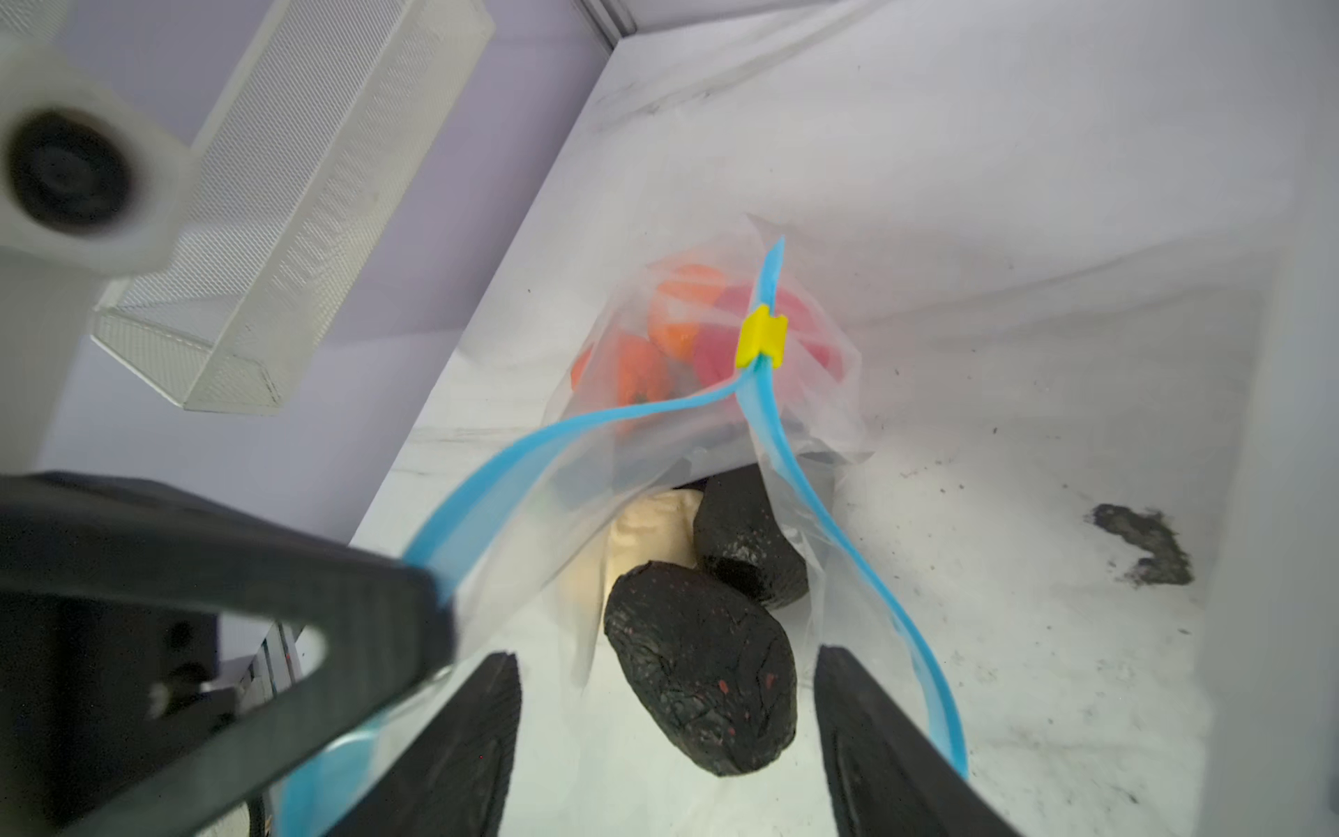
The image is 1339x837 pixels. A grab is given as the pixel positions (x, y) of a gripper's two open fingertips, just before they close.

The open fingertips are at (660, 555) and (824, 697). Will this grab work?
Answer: No

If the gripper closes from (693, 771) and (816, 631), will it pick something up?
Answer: Yes

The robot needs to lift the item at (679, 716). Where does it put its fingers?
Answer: [[666, 749], [808, 598]]

